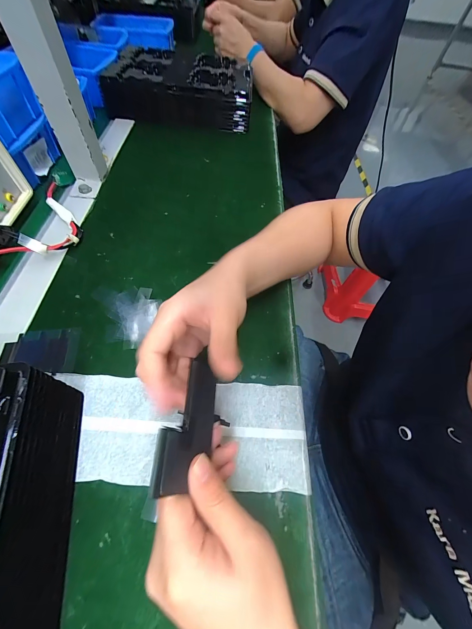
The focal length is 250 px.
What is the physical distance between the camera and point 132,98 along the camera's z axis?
478 mm

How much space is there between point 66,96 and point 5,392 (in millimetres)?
353

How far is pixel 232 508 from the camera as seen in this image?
14.0 centimetres

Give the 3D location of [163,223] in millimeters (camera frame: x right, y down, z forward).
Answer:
(-108, -137, 371)

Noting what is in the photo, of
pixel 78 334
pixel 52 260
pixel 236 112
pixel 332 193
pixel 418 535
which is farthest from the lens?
pixel 332 193

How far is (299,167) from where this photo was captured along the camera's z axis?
0.704 m

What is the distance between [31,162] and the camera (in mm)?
361

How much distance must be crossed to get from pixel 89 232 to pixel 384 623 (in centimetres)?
66.3

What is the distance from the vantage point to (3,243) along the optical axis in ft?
0.952

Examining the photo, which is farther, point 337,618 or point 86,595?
point 337,618

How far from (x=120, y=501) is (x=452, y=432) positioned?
10.47 inches

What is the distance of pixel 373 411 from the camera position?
266 mm

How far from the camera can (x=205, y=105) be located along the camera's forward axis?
0.480 m

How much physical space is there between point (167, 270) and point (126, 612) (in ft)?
1.009

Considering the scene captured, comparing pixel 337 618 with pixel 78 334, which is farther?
pixel 337 618

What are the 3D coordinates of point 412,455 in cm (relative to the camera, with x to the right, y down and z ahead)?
(15.6, 12.5, 22.1)

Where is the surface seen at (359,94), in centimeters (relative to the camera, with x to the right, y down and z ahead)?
(28.7, -51.2, 57.8)

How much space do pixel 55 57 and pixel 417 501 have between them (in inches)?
22.25

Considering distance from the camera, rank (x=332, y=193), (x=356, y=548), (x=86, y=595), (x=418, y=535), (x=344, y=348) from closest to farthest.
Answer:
(x=86, y=595) < (x=418, y=535) < (x=356, y=548) < (x=332, y=193) < (x=344, y=348)

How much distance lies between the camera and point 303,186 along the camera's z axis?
76.9cm

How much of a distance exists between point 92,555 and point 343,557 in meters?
0.351

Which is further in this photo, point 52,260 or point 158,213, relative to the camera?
point 158,213

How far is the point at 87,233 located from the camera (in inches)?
13.50
